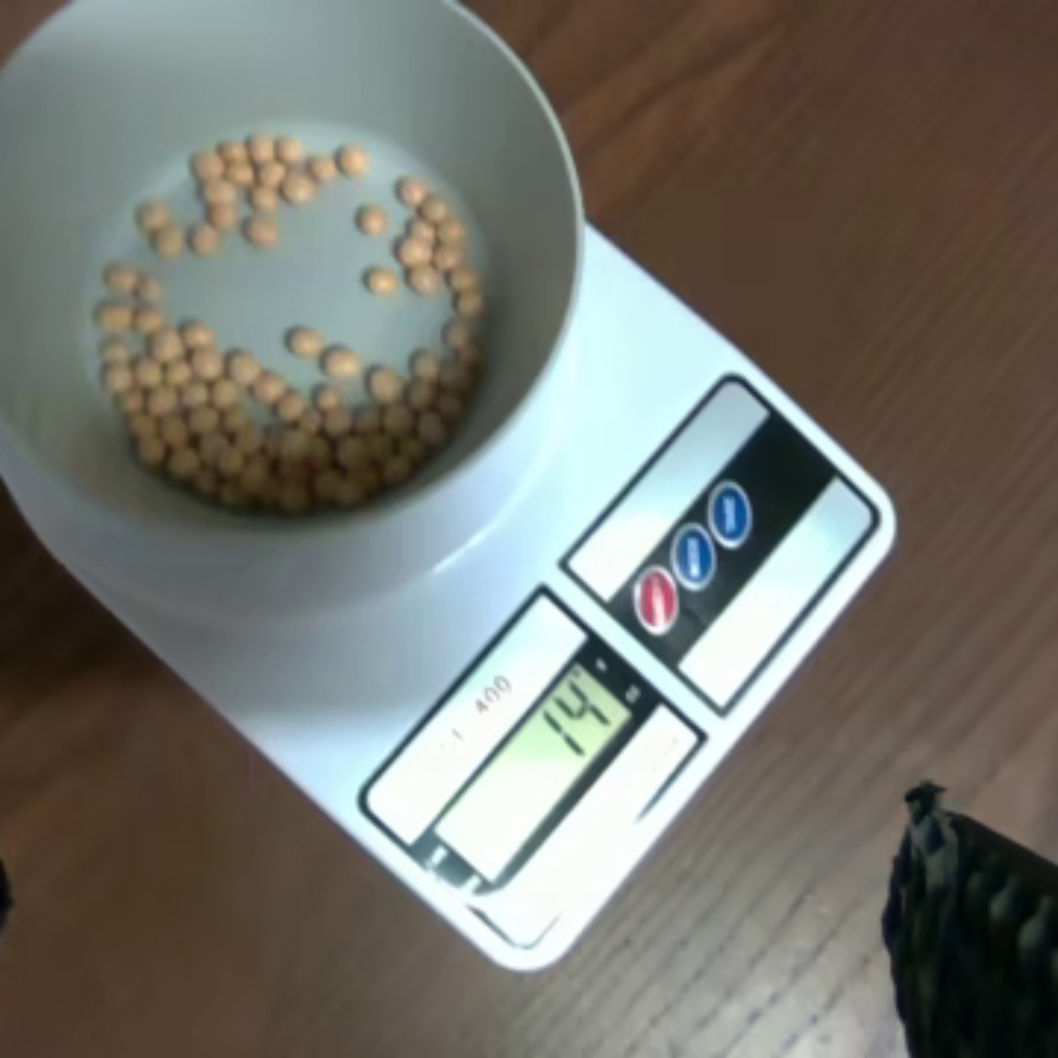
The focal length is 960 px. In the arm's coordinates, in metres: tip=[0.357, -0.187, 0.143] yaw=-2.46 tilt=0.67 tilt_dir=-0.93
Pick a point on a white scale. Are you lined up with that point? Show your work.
White scale: at (504, 715)
Going straight down, the gripper lands at: (420, 792)
Offset right in the image ≈ 0.019 m
Offset up in the image ≈ 0.018 m
Image right, in the arm's axes = (cos(yaw), sin(yaw)) = (cos(-2.46), sin(-2.46)) = (-0.777, -0.630)
Image up, in the arm's axes = (-sin(yaw), cos(yaw)) = (0.630, -0.777)
Move = offset right × image right + offset up × image up = 0.019 × (-0.777, -0.630) + 0.018 × (0.630, -0.777) = (-0.003, -0.026) m
Target = tip + move = (0.357, -0.187) + (-0.003, -0.026) = (0.354, -0.213) m
Distance to move = √((-0.003)² + (-0.026)²) = 0.026 m
Lined up (within 0.02 m)? 0.026 ≥ 0.02, so no
